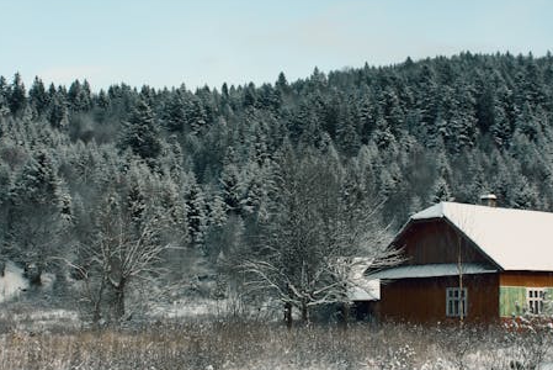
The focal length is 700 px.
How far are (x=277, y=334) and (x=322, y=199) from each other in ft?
38.7

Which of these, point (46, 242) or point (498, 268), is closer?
point (498, 268)

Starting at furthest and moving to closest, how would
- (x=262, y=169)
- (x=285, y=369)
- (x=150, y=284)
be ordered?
1. (x=262, y=169)
2. (x=150, y=284)
3. (x=285, y=369)

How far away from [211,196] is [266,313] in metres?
46.8

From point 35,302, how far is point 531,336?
47413mm

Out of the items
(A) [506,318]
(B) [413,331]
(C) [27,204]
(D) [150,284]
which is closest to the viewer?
(B) [413,331]

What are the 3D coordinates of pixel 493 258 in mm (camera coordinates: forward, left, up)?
(28822, -8923, -3030)

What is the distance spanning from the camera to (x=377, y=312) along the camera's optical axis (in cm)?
3487

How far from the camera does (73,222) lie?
2614 inches

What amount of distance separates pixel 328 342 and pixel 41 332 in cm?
1036

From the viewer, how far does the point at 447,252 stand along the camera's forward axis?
31.7 m

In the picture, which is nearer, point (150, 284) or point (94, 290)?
point (94, 290)

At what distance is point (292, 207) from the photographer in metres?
29.3

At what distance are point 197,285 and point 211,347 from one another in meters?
47.9

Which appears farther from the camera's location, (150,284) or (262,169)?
(262,169)

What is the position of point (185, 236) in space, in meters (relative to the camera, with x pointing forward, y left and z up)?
(65.64, 8.65, -4.86)

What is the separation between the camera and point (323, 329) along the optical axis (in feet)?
70.3

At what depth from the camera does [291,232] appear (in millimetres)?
28843

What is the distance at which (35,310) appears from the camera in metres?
51.1

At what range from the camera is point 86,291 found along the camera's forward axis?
3461 centimetres

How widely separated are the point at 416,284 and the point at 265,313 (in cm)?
719

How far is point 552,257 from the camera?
31.3 metres

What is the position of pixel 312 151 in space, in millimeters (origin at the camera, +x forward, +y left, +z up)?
(32315, -1643, 1553)
